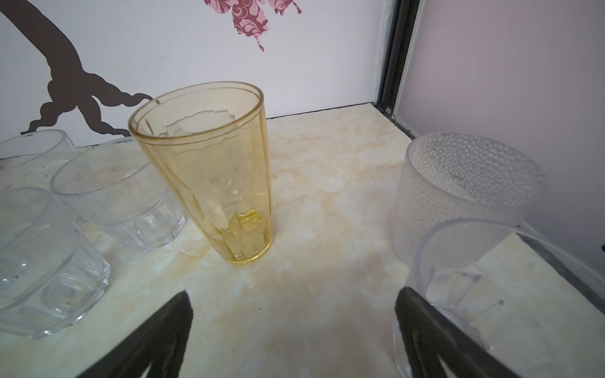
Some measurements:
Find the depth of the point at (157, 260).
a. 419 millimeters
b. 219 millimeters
b
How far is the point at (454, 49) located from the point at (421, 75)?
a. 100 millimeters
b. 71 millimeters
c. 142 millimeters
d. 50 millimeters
b
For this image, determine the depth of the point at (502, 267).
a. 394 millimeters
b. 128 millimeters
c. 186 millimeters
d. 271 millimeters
c
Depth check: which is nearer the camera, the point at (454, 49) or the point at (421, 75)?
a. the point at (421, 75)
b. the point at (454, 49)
b
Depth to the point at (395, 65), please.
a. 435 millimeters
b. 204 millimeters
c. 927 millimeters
a
